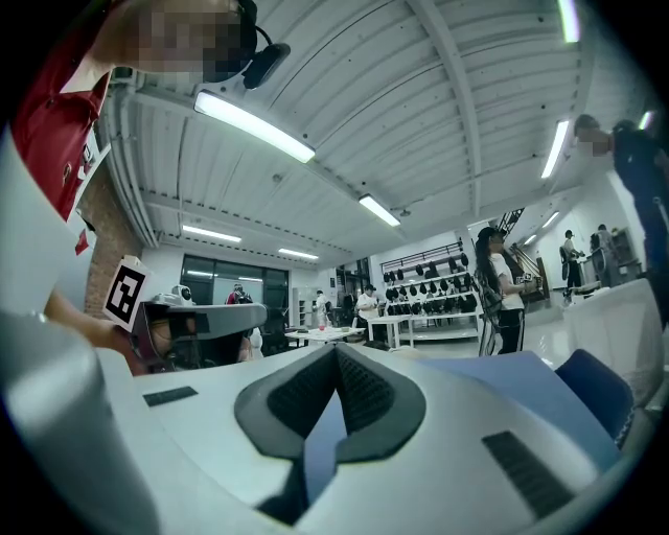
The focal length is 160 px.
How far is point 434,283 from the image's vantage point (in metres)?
3.116

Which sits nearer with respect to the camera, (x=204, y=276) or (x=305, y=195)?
(x=305, y=195)

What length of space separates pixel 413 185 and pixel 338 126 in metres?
1.652

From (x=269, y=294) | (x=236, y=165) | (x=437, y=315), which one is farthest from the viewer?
(x=269, y=294)

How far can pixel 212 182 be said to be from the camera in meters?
1.916

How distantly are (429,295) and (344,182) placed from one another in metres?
2.870

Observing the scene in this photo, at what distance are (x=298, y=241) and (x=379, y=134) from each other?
3008 millimetres

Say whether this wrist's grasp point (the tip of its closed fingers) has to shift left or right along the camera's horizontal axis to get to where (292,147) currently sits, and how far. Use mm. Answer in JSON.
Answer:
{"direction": "left", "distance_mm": 447}

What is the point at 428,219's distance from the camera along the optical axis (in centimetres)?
354.9

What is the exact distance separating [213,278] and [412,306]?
534.6 cm

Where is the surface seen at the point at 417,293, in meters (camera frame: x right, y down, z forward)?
(1.817, 0.630, 3.327)

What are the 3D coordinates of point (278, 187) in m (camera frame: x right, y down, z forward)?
(-0.959, -1.266, 2.312)

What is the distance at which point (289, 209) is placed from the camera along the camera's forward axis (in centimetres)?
290.4

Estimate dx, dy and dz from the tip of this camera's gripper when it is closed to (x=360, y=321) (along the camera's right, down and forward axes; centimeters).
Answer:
(46.7, 109.6, 300.1)

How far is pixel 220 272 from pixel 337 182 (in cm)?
420.2

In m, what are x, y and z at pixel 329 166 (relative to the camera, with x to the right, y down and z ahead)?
(-0.113, -1.413, 2.029)

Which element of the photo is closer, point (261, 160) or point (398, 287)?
point (261, 160)

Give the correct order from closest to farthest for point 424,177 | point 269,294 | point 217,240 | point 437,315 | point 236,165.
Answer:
point 236,165
point 424,177
point 437,315
point 217,240
point 269,294

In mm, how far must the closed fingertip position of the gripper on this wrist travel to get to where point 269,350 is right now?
2640

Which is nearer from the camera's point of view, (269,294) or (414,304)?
(414,304)

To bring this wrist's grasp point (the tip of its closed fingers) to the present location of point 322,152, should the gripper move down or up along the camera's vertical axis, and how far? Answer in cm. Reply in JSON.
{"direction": "up", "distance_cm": 153.2}

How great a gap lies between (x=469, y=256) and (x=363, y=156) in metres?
3.031

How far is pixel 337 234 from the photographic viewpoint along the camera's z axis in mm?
4085

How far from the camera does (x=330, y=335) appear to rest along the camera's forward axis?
158.1 cm

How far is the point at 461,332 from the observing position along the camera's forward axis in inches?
107.72

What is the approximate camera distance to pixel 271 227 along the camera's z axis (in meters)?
3.414

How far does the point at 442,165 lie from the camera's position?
1.935m
